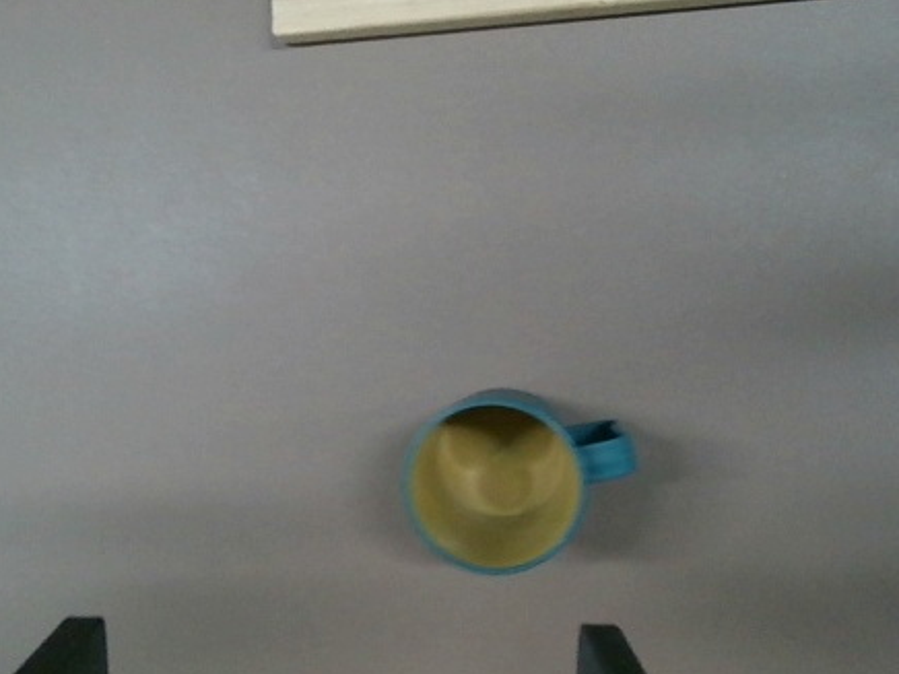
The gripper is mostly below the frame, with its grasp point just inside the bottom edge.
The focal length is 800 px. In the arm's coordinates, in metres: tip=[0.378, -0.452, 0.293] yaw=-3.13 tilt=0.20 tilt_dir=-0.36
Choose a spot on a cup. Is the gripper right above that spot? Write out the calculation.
Cup: at (495, 487)
Going straight down, the gripper lands at: (471, 466)
Error right in the image ~ 0.014 m
Error up in the image ~ -0.011 m
Image right, in the arm's axes = (cos(yaw), sin(yaw)) = (cos(-3.13), sin(-3.13)) = (-1.000, -0.012)
Image up, in the arm's axes = (-sin(yaw), cos(yaw)) = (0.012, -1.000)
Move = error right * image right + error up * image up = 0.014 * (-1.000, -0.012) + (-0.011) * (0.012, -1.000) = (-0.014, 0.011) m
Goal = tip + move = (0.378, -0.452) + (-0.014, 0.011) = (0.364, -0.441) m
Distance to move = sqrt((-0.014)**2 + 0.011**2) = 0.018 m
Lined up (within 0.02 m)? 0.018 < 0.02, so yes
